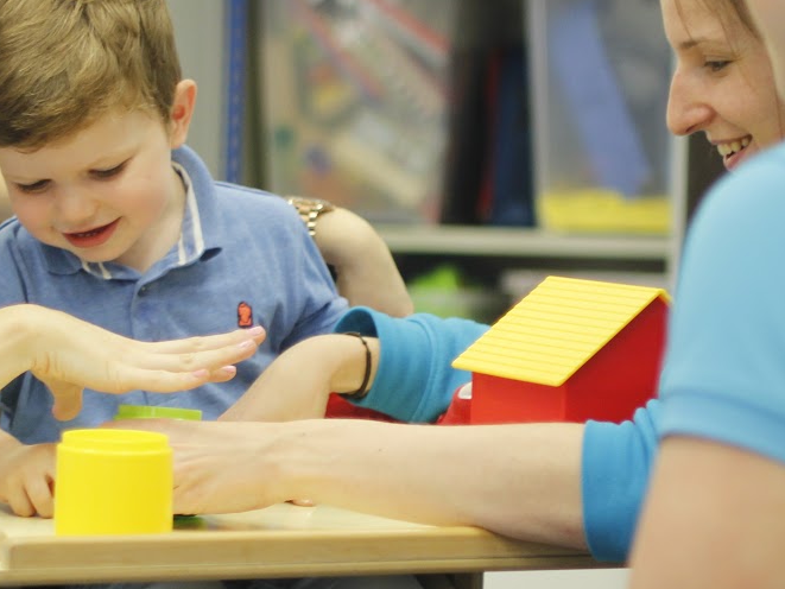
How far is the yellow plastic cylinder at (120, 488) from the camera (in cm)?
125.0
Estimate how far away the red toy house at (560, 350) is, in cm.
148.6
